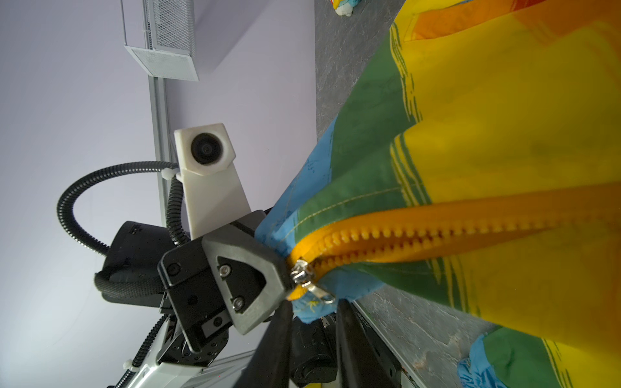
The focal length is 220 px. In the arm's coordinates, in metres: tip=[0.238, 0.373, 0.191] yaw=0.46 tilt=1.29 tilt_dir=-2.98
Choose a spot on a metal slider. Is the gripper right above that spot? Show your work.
Metal slider: at (300, 272)
Where the gripper would land: (377, 295)
Error right in the picture ≈ -0.005 m
Error up in the picture ≈ 0.016 m
Picture right, in the arm's axes = (cos(yaw), sin(yaw)) = (cos(0.46), sin(0.46)) = (0.896, 0.444)
Picture up, in the arm's axes = (-sin(yaw), cos(yaw)) = (-0.444, 0.896)
Move = error right × picture right + error up × picture up = -0.005 × (0.896, 0.444) + 0.016 × (-0.444, 0.896) = (-0.012, 0.012) m
Target = tip + move = (0.238, 0.373) + (-0.012, 0.012) = (0.226, 0.385) m
Distance to move = √((-0.012)² + 0.012²) = 0.017 m
Lined up (within 0.02 m)? 0.017 < 0.02, so yes
